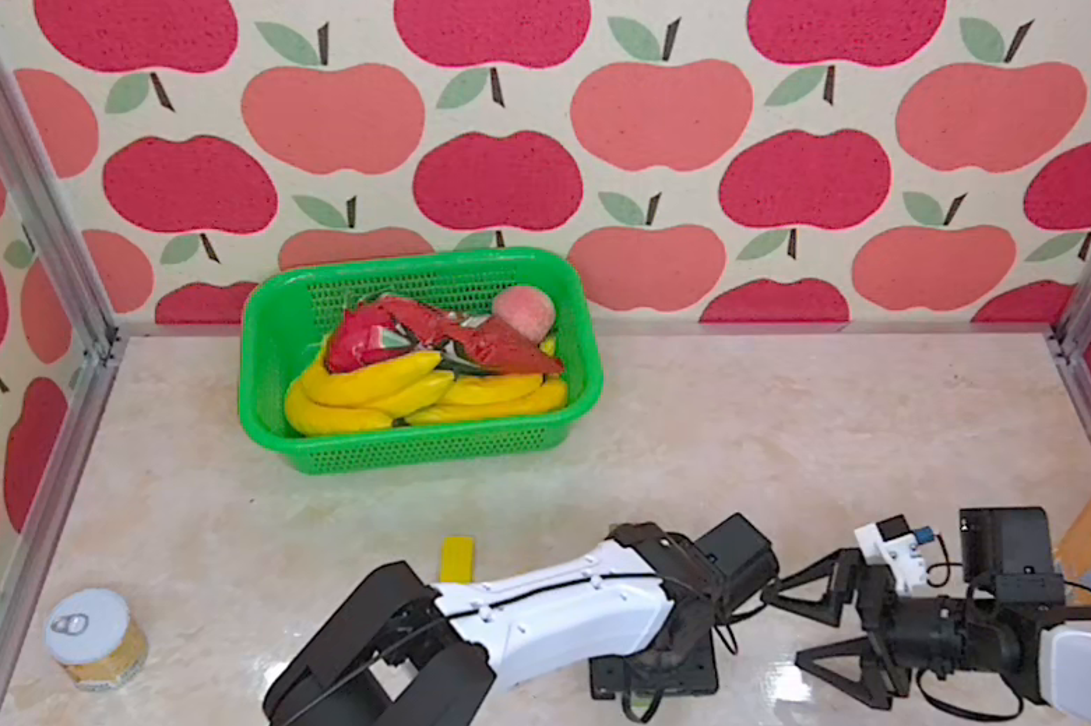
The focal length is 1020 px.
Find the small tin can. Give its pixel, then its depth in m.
(92, 633), 0.918 m
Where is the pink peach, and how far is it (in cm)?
(530, 307), 115.6 cm
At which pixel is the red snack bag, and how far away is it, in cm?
(394, 328), 110.1 cm
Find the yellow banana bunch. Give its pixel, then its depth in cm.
(389, 393), 106.4 cm
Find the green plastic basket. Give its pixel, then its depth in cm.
(292, 305), 115.3 cm
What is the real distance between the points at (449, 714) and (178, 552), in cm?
60.7
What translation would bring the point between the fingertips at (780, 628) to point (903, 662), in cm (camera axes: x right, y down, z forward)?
7.9, 1.2, -7.5
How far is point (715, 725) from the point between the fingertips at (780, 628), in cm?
11.2
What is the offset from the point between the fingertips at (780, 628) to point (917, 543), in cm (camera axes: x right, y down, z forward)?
11.4, -7.5, -1.2
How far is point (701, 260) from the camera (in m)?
1.211
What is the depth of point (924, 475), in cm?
110.1
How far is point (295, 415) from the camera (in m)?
1.116
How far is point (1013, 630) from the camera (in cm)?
70.1
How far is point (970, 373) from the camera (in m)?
1.196
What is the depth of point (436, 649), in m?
0.567
